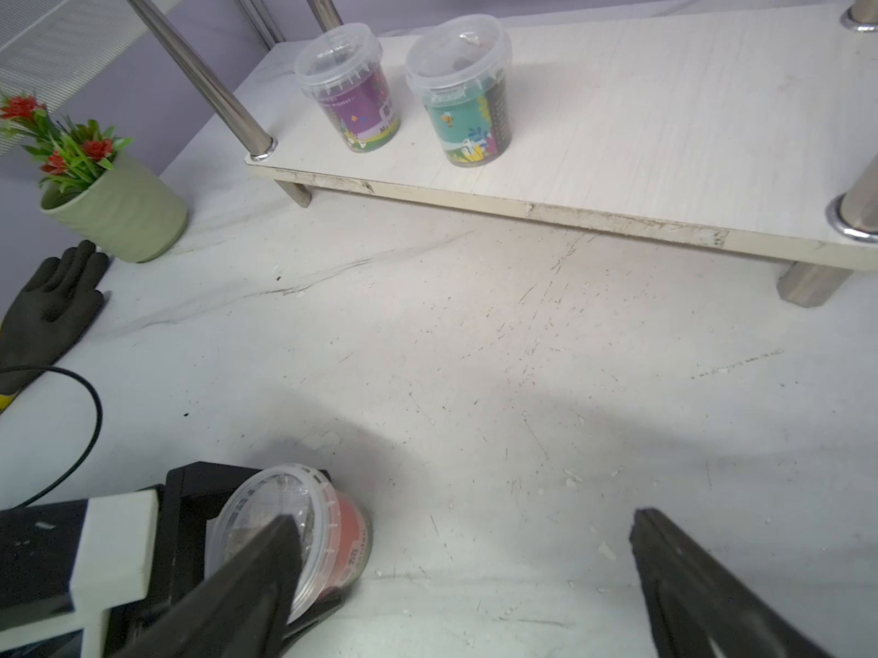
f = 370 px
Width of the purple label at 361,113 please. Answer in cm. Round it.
5cm

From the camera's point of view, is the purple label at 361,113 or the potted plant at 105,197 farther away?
The potted plant

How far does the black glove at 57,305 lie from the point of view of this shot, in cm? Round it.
43cm

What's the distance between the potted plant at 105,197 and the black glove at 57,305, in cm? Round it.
15cm

